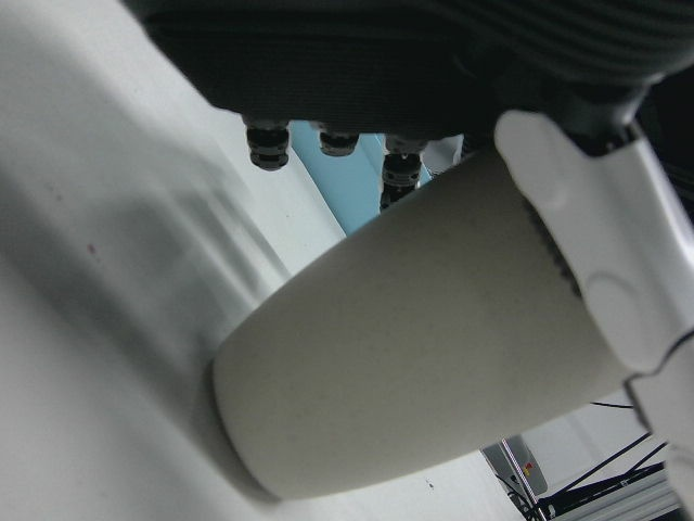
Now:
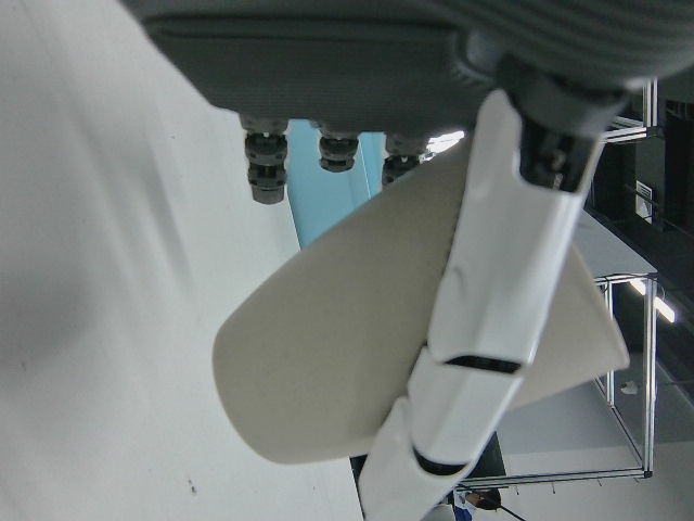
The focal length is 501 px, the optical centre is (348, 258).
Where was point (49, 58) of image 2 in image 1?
[233, 202]
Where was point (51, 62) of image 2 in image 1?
[235, 205]
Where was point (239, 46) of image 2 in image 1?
on the gripper
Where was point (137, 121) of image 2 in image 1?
[274, 217]
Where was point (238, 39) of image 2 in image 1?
on the gripper
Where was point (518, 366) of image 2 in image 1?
on the gripper
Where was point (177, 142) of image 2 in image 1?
[290, 218]
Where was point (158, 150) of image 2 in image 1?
[290, 232]
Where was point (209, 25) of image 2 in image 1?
on the gripper
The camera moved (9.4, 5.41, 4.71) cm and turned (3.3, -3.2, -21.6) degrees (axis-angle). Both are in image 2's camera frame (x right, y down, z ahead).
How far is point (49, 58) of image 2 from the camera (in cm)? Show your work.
In image 1: (233, 202)
Lens distortion: small
Without the rotation = (233, 202) rotated by (-3.3, 3.2, 21.6) degrees = (285, 198)
Parallax in x = 285 - 49 = 236 px
Pixels from centre = 285 - 348 = -63 px
Depth = (focal length * move right - pixels from centre * move ahead) / parallax = (501 * 9.4 - (-63) * 4.71) / 236 = (4709.4 - (-296.73)) / 236 = 5006.13 / 236 = 21.2 cm
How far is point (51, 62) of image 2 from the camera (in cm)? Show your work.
In image 1: (235, 205)
Lens distortion: small
Without the rotation = (235, 205) rotated by (-3.3, 3.2, 21.6) degrees = (286, 202)
Parallax in x = 286 - 51 = 235 px
Pixels from centre = 286 - 348 = -62 px
Depth = (focal length * move right - pixels from centre * move ahead) / parallax = (501 * 9.4 - (-62) * 4.71) / 235 = (4709.4 - (-292.02)) / 235 = 5001.42 / 235 = 21.3 cm
